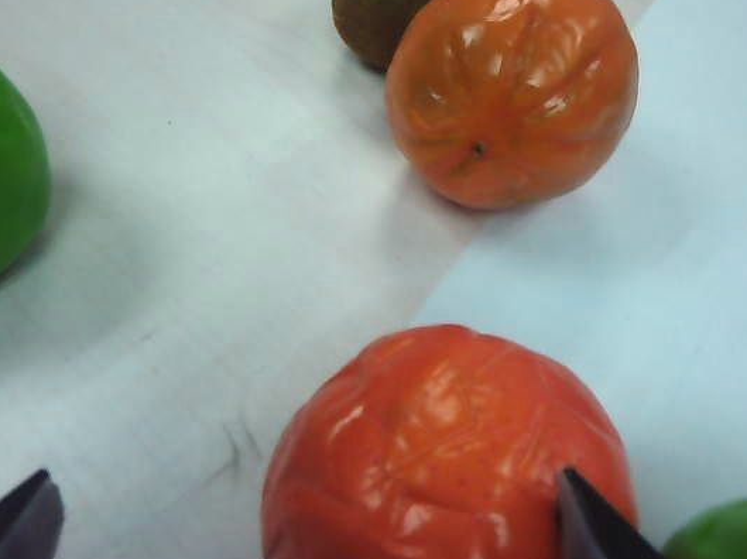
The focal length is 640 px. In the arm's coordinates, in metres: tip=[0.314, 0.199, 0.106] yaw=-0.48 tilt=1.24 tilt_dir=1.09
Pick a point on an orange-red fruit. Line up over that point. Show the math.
Orange-red fruit: at (444, 456)
Where the gripper would land: (315, 516)
Error right in the image ≈ 0.022 m
Error up in the image ≈ 0.008 m
Image right, in the arm's axes = (cos(yaw), sin(yaw)) = (cos(-0.48), sin(-0.48)) = (0.887, -0.462)
Image up, in the arm's axes = (-sin(yaw), cos(yaw)) = (0.462, 0.887)
Move = error right × image right + error up × image up = 0.022 × (0.887, -0.462) + 0.008 × (0.462, 0.887) = (0.023, -0.003) m
New position = tip + move = (0.314, 0.199) + (0.023, -0.003) = (0.337, 0.196) m
Length of the move = √(0.023² + (-0.003)²) = 0.023 m
Lined up already (within 0.02 m)? 0.023 ≥ 0.02, so no
